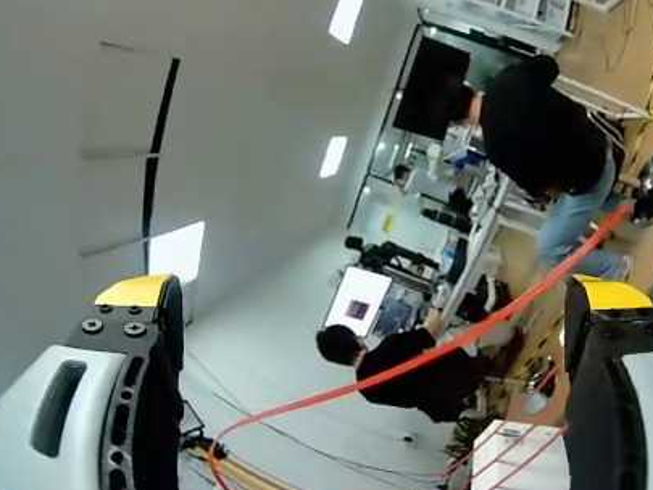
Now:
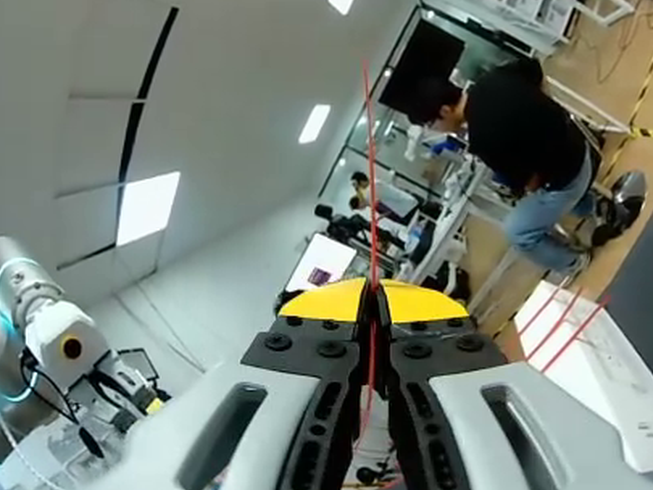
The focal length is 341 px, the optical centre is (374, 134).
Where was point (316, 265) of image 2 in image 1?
[353, 297]
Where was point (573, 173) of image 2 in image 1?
[599, 171]
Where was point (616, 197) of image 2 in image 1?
[645, 184]
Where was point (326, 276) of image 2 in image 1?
[364, 307]
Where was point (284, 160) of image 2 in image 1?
[307, 196]
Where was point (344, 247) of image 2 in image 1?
[378, 276]
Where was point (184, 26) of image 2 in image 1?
[187, 75]
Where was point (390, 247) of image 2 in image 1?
[426, 269]
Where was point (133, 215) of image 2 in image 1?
[161, 268]
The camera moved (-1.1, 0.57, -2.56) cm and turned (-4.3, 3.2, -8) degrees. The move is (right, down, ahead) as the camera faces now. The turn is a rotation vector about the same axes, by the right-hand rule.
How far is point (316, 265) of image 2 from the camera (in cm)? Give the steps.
Same point in image 1: (353, 297)
Lens distortion: too large to triangulate
Depth by eye ≈ 243.6 cm
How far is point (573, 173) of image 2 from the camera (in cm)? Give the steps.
Same point in image 1: (599, 171)
Lens distortion: too large to triangulate
Depth by eye ≈ 124.3 cm
